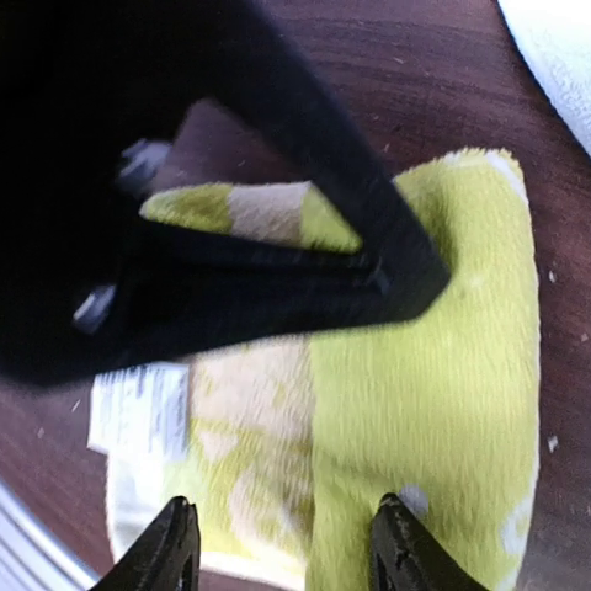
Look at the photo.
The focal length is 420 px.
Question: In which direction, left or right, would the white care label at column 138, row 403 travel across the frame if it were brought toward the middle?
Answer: Right

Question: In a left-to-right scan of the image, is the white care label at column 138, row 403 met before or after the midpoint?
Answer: Before

